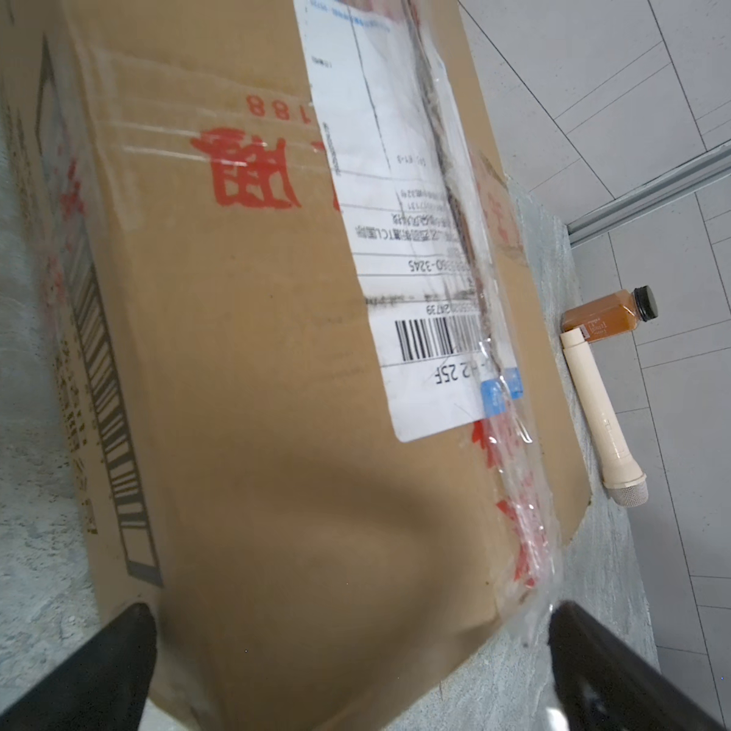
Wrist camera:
Q: To steer the gripper toward the white shipping label at (360, 54), which vertical direction in the image is correct?
A: up
Q: Which way must the box at (307, 531) move to reach the printed barcode at (429, 336), left or right?
A: right
Q: with the box at (307, 531) as reference, is the white shipping label at (360, 54) up or down in the image
A: up
Q: To head to the printed barcode at (429, 336), should the box at (307, 531) move down or up in the image?
A: up
Q: In comparison to the box at (307, 531), how is the white shipping label at (360, 54) placed relative to the camera: farther or closer?
A: farther
